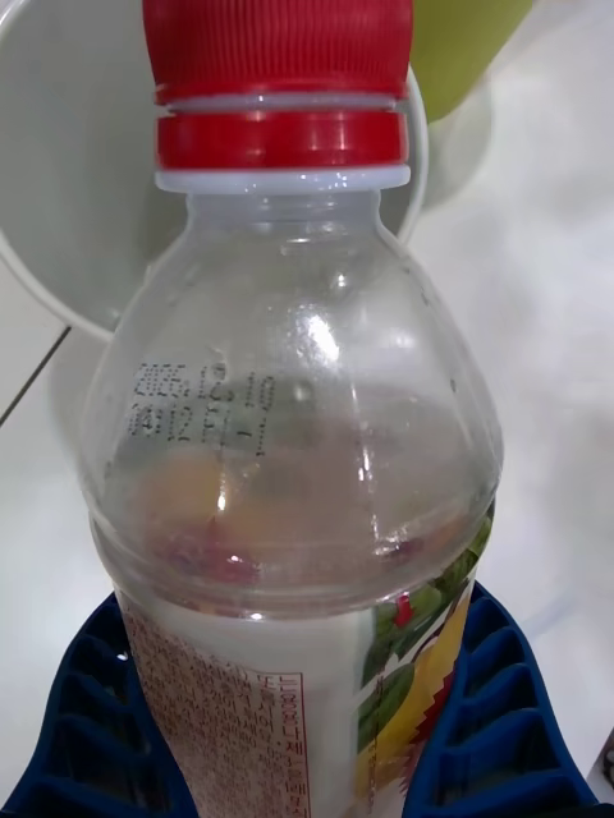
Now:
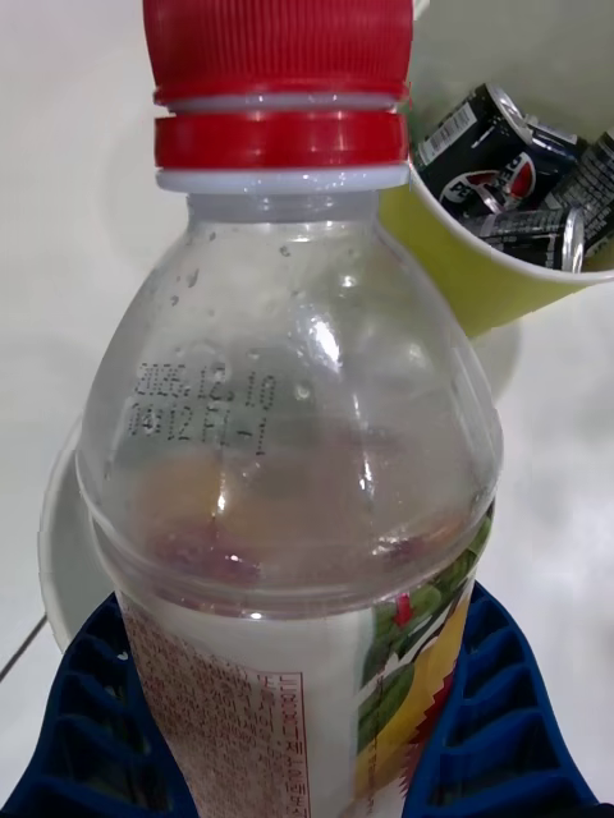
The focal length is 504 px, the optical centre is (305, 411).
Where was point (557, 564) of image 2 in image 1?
[534, 345]
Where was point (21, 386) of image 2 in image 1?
out of view
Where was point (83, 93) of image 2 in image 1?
out of view
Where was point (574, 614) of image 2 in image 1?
[553, 394]
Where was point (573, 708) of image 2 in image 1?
[551, 483]
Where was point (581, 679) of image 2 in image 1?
[559, 455]
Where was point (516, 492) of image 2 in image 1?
[491, 276]
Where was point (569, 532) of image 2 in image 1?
[547, 314]
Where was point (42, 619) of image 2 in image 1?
[13, 401]
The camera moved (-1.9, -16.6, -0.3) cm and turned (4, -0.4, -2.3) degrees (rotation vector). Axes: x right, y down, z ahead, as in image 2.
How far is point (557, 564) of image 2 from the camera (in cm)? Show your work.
In image 1: (534, 345)
Lens distortion: small
With the camera's turn undone = (534, 345) rotated by (-4, 0.4, 2.3) degrees = (539, 390)
Shift in y = 390 - 564 = -174 px
Pixels from centre = 390 - 411 = -21 px
Depth = (focal length * move down - pixels from centre * move ahead) / shift = (504 * (-16.6) - (-21) * (-0.3)) / (-174) = (-8366.4 - 6.3) / (-174) = -8372.7 / (-174) = 48.1 cm
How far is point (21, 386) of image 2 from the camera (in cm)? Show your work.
In image 1: out of view, so can't triangulate
Estimated depth ≈ 44.4 cm
